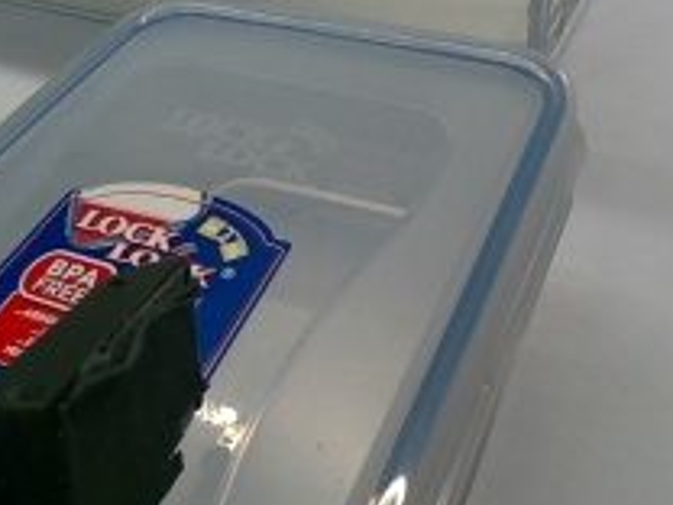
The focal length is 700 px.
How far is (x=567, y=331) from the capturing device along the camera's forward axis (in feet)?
0.62

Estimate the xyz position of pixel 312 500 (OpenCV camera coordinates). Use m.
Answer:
(-0.005, 0.059, 0.168)

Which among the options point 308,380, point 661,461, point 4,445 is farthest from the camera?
point 308,380

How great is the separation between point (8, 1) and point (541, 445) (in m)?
0.32

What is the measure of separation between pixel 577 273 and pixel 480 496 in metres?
0.07

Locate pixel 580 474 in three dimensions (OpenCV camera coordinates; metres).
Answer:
(0.060, 0.054, 0.165)

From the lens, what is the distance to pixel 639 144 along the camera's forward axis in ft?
0.76

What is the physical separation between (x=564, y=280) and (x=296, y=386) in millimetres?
83

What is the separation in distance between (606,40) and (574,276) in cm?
12.0

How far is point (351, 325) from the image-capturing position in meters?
0.20

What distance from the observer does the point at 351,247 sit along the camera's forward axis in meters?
0.22

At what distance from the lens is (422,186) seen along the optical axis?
0.23 meters

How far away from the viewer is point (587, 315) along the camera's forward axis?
0.19 m

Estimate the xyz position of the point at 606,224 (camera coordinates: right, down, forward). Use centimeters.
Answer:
(8.4, -0.9, 21.1)

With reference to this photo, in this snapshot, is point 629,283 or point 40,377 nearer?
point 40,377

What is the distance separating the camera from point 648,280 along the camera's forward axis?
0.20m

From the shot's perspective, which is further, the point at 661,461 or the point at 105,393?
the point at 661,461

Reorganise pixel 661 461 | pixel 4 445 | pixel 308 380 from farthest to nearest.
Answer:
pixel 308 380, pixel 661 461, pixel 4 445

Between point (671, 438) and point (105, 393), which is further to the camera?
point (671, 438)

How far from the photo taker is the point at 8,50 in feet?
1.07

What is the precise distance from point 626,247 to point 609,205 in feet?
0.06

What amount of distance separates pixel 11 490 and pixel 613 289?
0.17m

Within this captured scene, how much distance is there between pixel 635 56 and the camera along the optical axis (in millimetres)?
261
